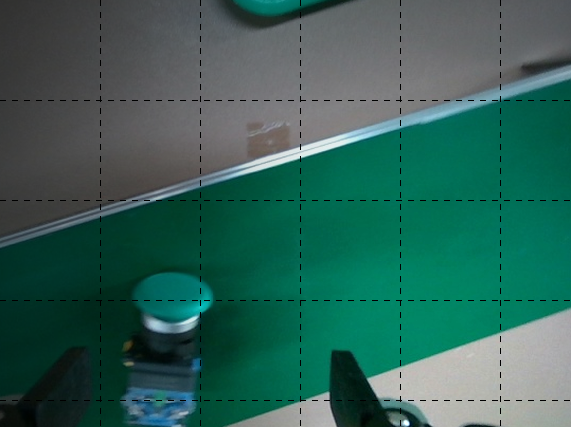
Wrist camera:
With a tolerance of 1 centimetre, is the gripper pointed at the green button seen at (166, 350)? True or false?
false
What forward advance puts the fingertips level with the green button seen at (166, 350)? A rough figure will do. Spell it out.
four centimetres
